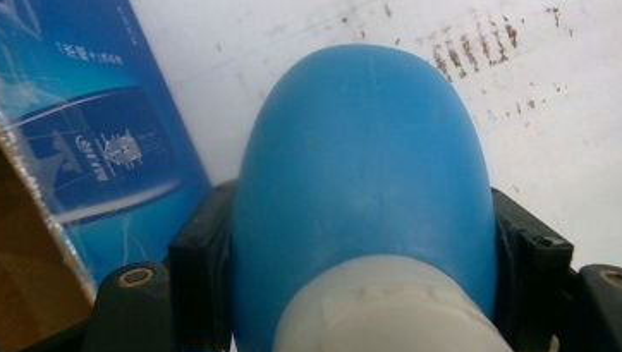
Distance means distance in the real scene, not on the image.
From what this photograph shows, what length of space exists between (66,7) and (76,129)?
0.072 metres

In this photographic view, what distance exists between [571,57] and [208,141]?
0.285 meters

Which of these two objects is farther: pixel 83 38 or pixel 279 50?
pixel 279 50

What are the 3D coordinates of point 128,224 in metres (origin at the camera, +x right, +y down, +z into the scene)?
(-0.084, 0.022, 0.171)

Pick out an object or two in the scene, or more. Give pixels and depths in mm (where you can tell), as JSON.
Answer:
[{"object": "blue box", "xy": [97, 145], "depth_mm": 169}, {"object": "bottle", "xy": [363, 160]}]

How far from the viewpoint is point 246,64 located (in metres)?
0.279

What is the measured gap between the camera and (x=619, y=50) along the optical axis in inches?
10.96

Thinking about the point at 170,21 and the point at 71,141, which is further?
the point at 170,21

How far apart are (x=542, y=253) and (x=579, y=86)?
11.14 inches

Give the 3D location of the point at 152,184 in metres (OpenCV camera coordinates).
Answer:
(-0.087, 0.005, 0.206)

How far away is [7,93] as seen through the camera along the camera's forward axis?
0.129 m

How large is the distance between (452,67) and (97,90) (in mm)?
237

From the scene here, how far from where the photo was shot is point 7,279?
0.208 m

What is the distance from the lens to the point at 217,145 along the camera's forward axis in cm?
29.3

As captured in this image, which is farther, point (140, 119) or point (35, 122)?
point (140, 119)

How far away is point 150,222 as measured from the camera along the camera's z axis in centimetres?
19.0

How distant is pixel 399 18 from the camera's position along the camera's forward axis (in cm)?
27.3

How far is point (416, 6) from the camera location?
0.271m
